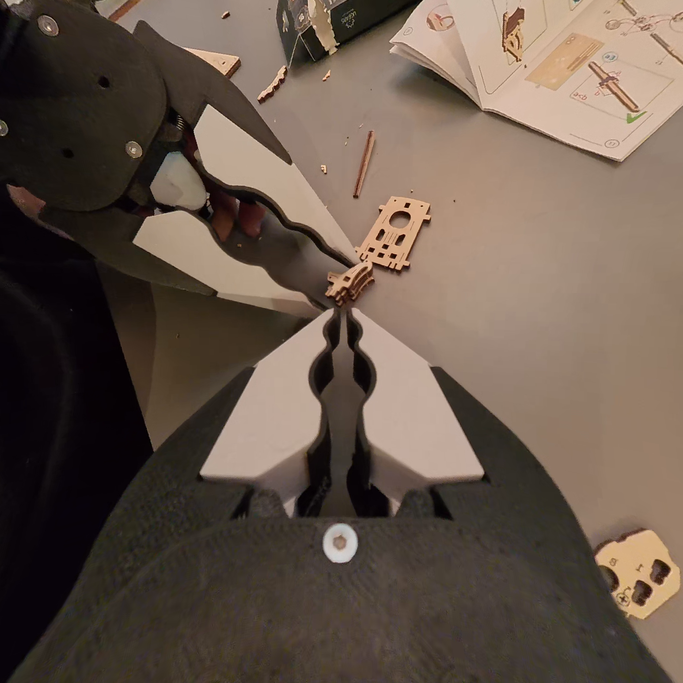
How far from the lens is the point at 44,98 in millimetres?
110

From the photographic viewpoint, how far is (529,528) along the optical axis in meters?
0.055

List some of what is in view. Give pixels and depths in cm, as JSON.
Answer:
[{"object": "plate", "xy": [395, 235], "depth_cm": 17.9}, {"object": "punched wooden scrap", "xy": [635, 573], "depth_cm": 10.4}, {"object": "black box", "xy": [327, 23], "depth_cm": 24.2}, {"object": "thin stick", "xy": [363, 163], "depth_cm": 20.3}]

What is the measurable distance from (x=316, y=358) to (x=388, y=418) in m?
0.033

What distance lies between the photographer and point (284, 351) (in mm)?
102

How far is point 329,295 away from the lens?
0.169m

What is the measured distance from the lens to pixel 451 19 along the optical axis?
0.195 m

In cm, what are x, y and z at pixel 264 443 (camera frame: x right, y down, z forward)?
(-1.8, 2.4, 7.1)

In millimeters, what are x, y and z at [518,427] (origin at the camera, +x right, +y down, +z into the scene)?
(80, 39, 133)

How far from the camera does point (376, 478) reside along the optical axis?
0.074 metres

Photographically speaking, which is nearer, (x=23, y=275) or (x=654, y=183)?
(x=654, y=183)

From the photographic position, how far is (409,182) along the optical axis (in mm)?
192

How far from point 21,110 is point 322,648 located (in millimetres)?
185

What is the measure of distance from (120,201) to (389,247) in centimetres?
13.5

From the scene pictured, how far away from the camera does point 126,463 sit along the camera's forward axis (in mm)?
186

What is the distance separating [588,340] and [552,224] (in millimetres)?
66

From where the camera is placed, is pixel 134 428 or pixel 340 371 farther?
pixel 134 428
